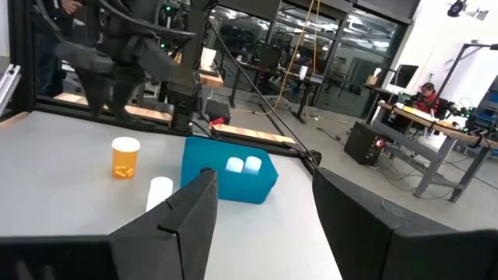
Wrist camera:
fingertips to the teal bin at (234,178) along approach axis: 0.332 metres
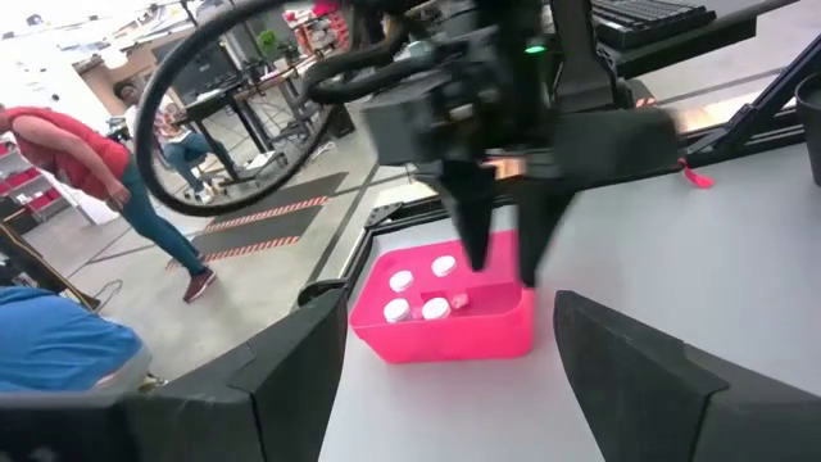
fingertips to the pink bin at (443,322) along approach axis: 0.241 metres
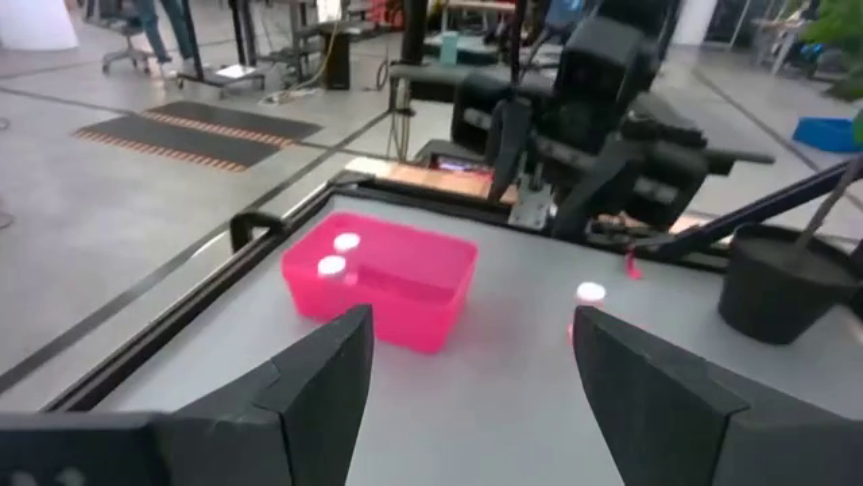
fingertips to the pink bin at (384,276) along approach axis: 0.393 metres
